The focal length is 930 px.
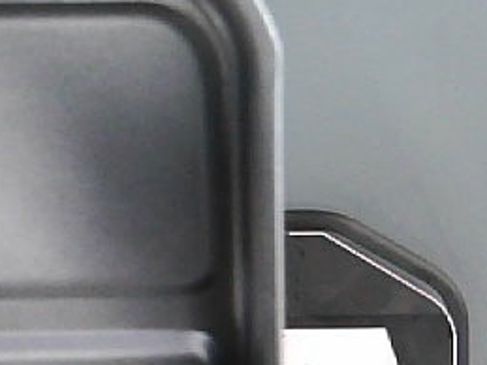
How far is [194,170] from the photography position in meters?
0.117

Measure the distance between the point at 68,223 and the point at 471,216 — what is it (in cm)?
84.7

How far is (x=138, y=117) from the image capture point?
4.52 inches

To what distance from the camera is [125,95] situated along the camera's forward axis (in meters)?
0.114

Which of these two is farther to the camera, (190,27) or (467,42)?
(467,42)

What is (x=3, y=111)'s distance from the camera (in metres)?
0.116

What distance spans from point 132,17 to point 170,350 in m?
0.042

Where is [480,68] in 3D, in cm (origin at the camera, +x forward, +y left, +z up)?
(92.0, -23.4, 11.3)

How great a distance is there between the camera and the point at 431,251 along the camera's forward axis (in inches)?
37.35

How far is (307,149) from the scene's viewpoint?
989 millimetres

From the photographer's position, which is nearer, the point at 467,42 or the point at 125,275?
the point at 125,275

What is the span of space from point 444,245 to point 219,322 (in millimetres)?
845

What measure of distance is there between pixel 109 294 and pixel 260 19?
0.136 feet

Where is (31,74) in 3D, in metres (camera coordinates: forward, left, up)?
(0.114, 0.026, 0.013)

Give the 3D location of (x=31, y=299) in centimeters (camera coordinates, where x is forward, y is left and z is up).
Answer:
(12.4, 2.8, -1.6)

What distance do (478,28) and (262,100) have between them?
84.9 centimetres

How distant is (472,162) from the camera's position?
0.924m

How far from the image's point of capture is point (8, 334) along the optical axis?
12.5 centimetres

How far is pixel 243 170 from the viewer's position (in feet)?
0.378

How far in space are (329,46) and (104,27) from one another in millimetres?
833
